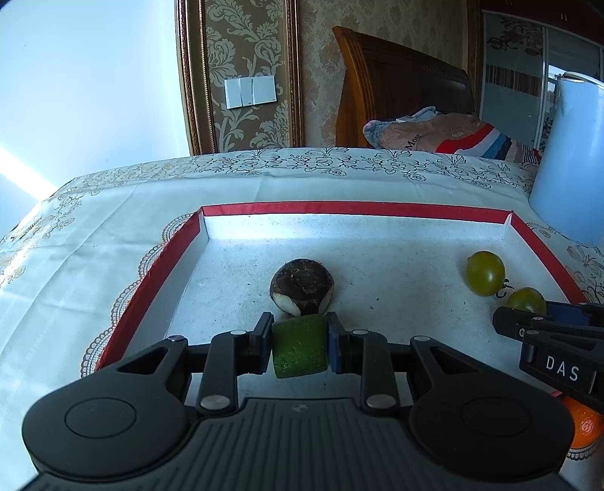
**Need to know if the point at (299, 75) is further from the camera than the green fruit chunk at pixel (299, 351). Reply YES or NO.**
YES

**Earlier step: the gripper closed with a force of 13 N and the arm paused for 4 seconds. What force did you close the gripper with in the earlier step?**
I closed the gripper with a force of 13 N.

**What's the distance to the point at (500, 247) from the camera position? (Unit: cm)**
23.5 centimeters

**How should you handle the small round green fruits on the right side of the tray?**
Gently, without squeezing them.

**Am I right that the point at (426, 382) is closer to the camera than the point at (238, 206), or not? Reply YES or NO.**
YES

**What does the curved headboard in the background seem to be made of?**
It seems to be made of brown polished wood.

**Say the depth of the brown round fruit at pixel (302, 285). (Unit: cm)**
17.7 centimeters

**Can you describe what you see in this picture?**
A black gripper is at a green chunk over a white tray with a red rim, with a dark brown and white round item and small green fruits nearby, on a patterned tablecloth in a room with a wooden headboard behind.

